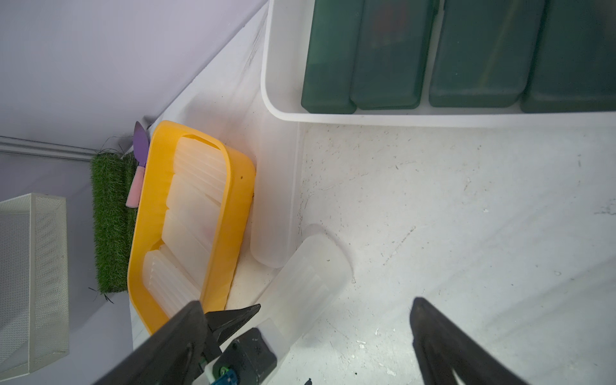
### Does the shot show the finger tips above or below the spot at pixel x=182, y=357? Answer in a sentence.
The finger tips appear above the spot at pixel x=182, y=357 in the shot.

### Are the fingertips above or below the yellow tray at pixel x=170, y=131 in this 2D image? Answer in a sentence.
In the 2D image, the fingertips are below the yellow tray at pixel x=170, y=131.

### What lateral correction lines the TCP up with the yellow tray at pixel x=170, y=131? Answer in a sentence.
The sideways correction needed to align the end effector with the yellow tray is 26.1 cm left.

